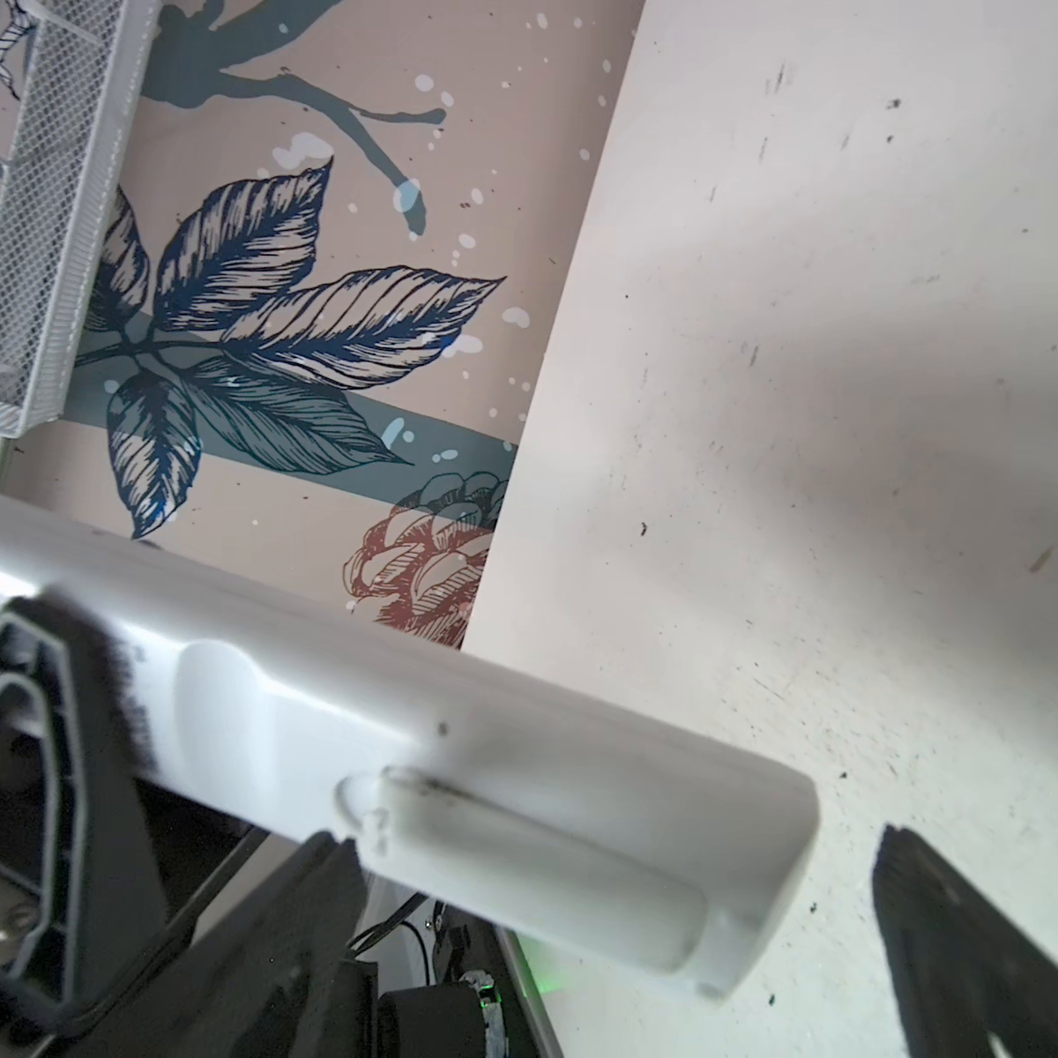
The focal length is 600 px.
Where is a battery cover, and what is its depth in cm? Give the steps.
Location: (548, 851)
Opposite edges: (335, 800), (698, 943)
Apparent size = √((698 - 335)² + (943 - 800)²) = 390 px
Real size ≈ 6.9 cm
Depth = focal length · real size / apparent size = 600 · 6.9 / 390 = 10.6 cm
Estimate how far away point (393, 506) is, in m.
0.57
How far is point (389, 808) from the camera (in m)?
0.10
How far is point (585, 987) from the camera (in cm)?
29.5
